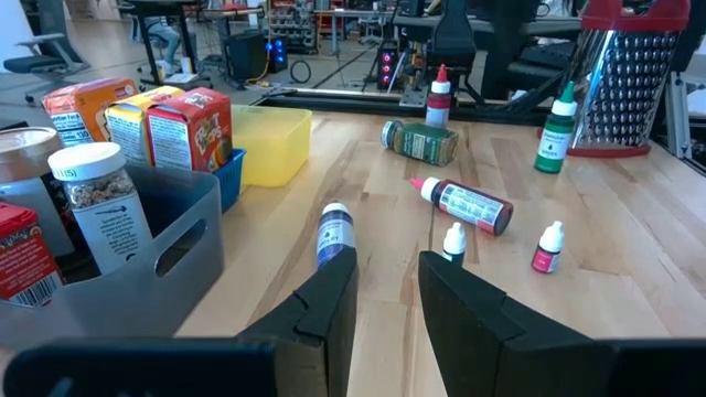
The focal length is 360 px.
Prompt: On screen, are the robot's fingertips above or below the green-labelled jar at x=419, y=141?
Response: below

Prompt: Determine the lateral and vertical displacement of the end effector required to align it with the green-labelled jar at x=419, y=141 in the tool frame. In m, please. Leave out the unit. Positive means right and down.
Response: (+0.08, +0.04)

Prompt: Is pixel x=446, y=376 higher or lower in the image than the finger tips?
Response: lower

